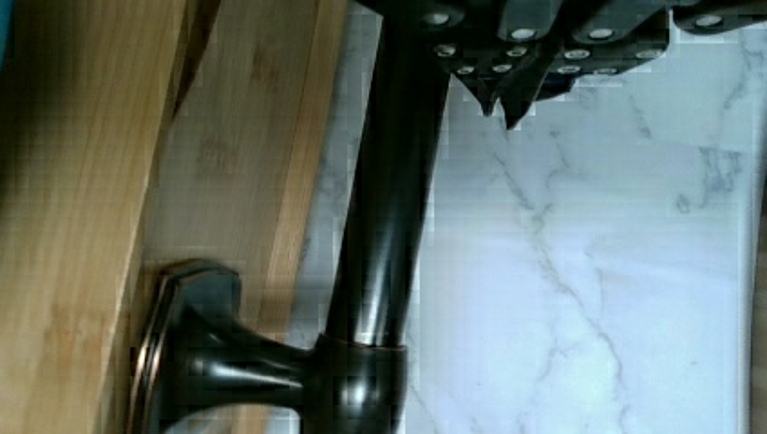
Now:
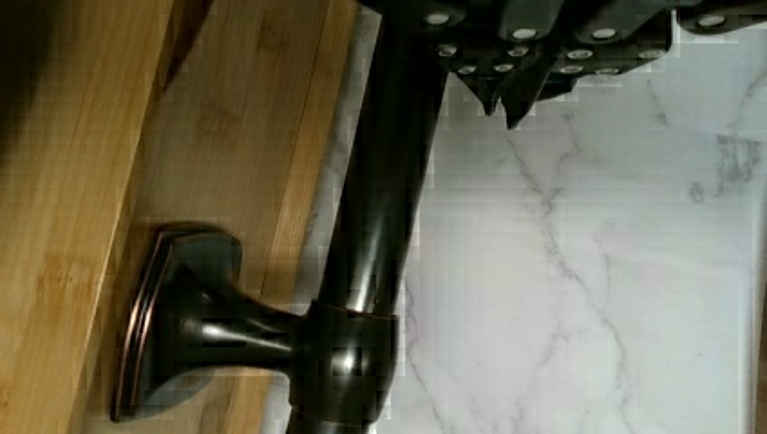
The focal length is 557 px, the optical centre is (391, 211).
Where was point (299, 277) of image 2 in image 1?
[294, 306]
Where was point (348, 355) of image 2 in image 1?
[360, 385]
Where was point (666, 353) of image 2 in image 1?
[661, 363]
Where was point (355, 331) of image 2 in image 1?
[366, 364]
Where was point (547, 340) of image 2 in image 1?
[544, 356]
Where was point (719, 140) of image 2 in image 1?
[701, 152]
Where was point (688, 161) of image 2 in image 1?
[673, 174]
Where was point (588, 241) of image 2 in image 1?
[580, 255]
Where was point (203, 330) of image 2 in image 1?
[210, 371]
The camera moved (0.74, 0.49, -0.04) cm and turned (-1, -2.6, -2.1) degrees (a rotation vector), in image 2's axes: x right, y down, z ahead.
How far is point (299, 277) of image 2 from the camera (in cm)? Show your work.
Match in image 1: (294, 306)
Lens distortion: small
Without the rotation = (294, 306) rotated by (1, 2.6, 2.1) degrees = (317, 292)
Shift in x = 317 - 299 = 18 px
Pixels from centre = 317 - 391 = -74 px
Depth = (focal length * move right - pixels from centre * move ahead) / shift = (557 * 0.74 - (-74) * (-0.04)) / 18 = (412.18 - 2.96) / 18 = 409.22 / 18 = 22.7 cm
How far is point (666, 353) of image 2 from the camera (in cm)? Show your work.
Match in image 1: (661, 363)
Lens distortion: small
Without the rotation = (661, 363) rotated by (1, 2.6, 2.1) degrees = (686, 366)
Shift in x = 686 - 666 = 20 px
Pixels from centre = 686 - 391 = 295 px
Depth = (focal length * move right - pixels from centre * move ahead) / shift = (557 * 0.74 - 295 * (-0.04)) / 20 = (412.18 - (-11.8)) / 20 = 423.98 / 20 = 21.2 cm
